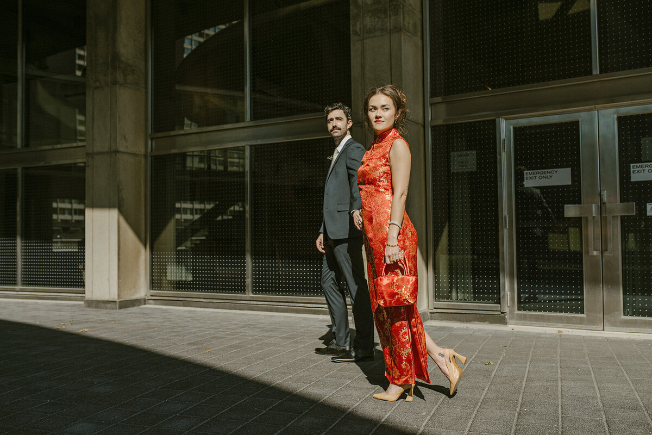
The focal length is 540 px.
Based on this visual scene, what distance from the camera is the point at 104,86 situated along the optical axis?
8.38 meters

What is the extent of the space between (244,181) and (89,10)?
3726 millimetres

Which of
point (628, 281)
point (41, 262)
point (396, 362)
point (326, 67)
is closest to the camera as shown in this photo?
point (396, 362)

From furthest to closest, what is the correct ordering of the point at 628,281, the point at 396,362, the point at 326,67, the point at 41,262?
1. the point at 41,262
2. the point at 326,67
3. the point at 628,281
4. the point at 396,362

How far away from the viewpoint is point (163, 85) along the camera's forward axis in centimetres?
877

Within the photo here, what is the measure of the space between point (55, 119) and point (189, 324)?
5135mm

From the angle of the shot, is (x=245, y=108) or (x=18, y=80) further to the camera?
(x=18, y=80)

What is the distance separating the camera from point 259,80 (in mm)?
7938

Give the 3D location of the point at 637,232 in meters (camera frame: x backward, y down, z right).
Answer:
(-5.75, 0.16, 3.29)

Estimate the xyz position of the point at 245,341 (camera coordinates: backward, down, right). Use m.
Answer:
(-5.56, 1.26, -0.82)

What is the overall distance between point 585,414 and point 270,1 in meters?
6.85

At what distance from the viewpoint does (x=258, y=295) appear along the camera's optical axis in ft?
25.3

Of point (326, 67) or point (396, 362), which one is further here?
point (326, 67)

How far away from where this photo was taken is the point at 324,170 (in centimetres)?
733

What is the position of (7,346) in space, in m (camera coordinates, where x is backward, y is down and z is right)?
(-5.40, 1.27, -3.15)

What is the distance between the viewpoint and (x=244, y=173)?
7.90 metres

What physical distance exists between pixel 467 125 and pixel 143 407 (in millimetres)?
4899

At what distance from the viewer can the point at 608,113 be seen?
5.91m

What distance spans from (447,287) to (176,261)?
4.22 metres

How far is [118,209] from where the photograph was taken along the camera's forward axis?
8.20 m

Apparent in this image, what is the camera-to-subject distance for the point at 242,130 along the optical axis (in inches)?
312

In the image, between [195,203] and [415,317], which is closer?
[415,317]

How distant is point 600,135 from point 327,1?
13.0 feet
